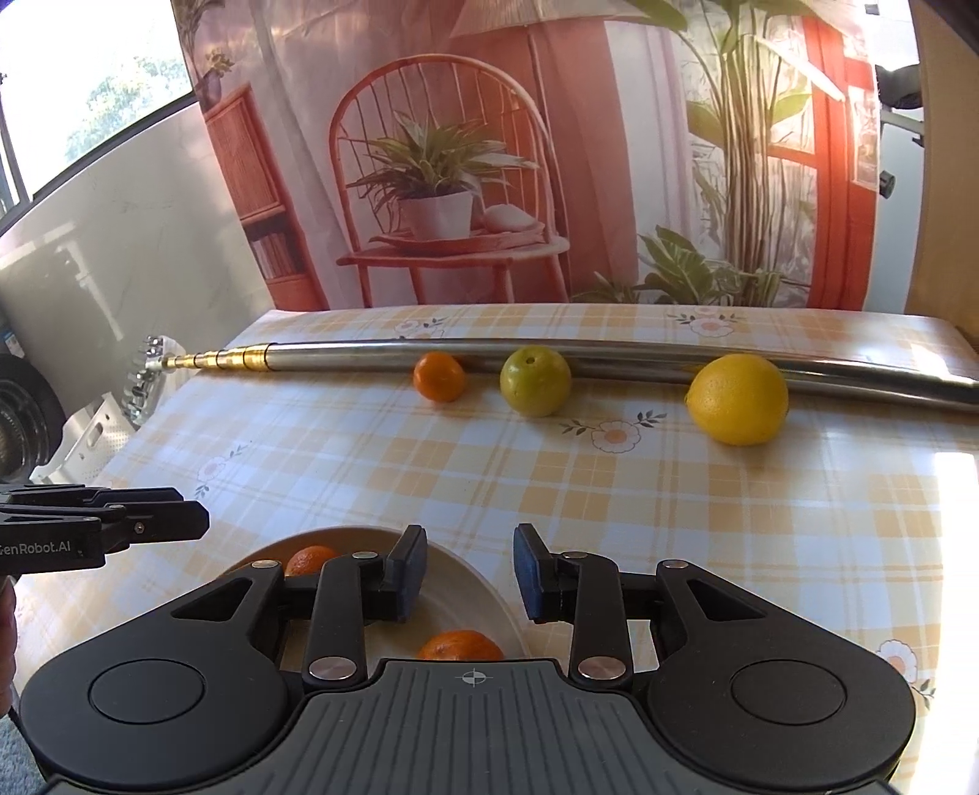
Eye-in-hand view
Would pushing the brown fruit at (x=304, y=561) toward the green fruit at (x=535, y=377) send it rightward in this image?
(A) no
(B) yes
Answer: B
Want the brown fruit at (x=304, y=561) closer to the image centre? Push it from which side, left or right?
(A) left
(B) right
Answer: A
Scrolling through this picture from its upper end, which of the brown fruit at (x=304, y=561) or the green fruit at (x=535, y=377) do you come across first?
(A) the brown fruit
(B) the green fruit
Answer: B
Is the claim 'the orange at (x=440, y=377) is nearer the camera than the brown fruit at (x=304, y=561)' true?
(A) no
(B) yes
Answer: A
